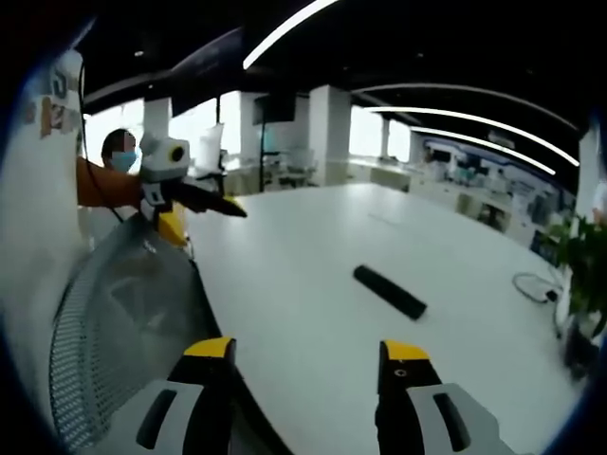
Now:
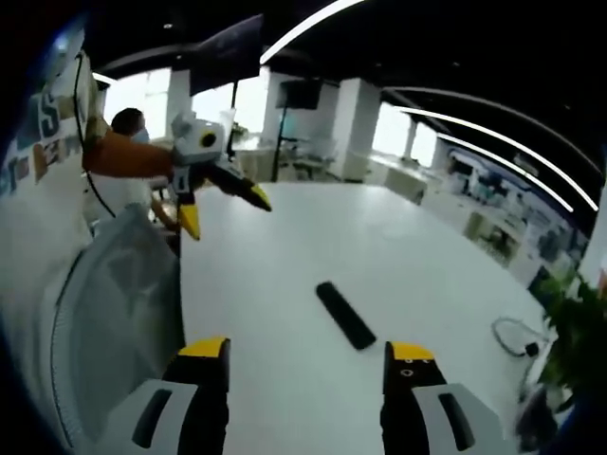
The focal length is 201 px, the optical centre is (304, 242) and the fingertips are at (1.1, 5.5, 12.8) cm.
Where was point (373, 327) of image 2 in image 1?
[420, 297]
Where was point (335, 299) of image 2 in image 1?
[375, 278]
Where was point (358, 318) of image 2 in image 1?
[403, 292]
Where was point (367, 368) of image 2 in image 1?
[426, 333]
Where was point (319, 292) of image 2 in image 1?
[356, 276]
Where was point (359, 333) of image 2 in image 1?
[409, 304]
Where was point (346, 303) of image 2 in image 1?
[387, 280]
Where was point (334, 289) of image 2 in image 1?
[370, 270]
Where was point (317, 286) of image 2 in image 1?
[353, 271]
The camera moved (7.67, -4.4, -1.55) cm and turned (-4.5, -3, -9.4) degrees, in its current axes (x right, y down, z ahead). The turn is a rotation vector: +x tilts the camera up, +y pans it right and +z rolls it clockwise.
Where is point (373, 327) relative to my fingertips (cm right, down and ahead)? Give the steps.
Same point in image 1: (420, 297)
Lens distortion: too large to triangulate
Depth by eye ≈ 32.1 cm
Right of the camera ≈ 12.2 cm
Down from the camera ≈ 15.2 cm
From the fingertips = (right, down, depth) − fingertips = (12.2, 15.2, 32.1) − (1.1, 5.5, 12.8) = (11.1, 9.7, 19.3) cm
Between the fingers? no
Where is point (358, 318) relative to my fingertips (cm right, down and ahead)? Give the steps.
Same point in image 1: (403, 292)
Lens distortion: too large to triangulate
Depth by eye ≈ 31.9 cm
Right of the camera ≈ 9.1 cm
Down from the camera ≈ 13.1 cm
From the fingertips = (right, down, depth) − fingertips = (9.1, 13.1, 31.9) − (1.1, 5.5, 12.8) = (8.0, 7.6, 19.1) cm
Between the fingers? no
